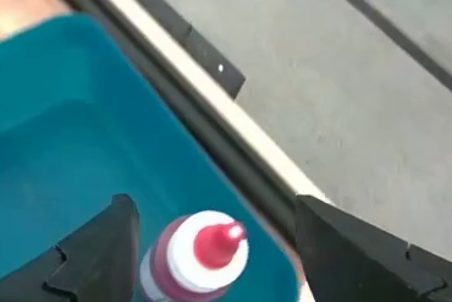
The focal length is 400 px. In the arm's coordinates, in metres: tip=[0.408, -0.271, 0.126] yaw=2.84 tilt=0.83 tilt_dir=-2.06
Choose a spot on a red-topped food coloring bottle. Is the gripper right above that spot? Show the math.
Red-topped food coloring bottle: pixel (194, 258)
Where the gripper would land: (188, 237)
Gap right in the image ≈ 0.003 m
Gap up in the image ≈ -0.006 m
Image right, in the arm's axes = (cos(yaw), sin(yaw)) = (cos(2.84), sin(2.84)) = (-0.955, 0.297)
Image up, in the arm's axes = (-sin(yaw), cos(yaw)) = (-0.297, -0.955)
Move = gap right × image right + gap up × image up = 0.003 × (-0.955, 0.297) + (-0.006) × (-0.297, -0.955) = (-0.001, 0.007) m
New position = tip + move = (0.408, -0.271) + (-0.001, 0.007) = (0.407, -0.264) m
Length of the move = √((-0.001)² + 0.007²) = 0.007 m
Lined up (within 0.02 m)? 0.007 < 0.02, so yes
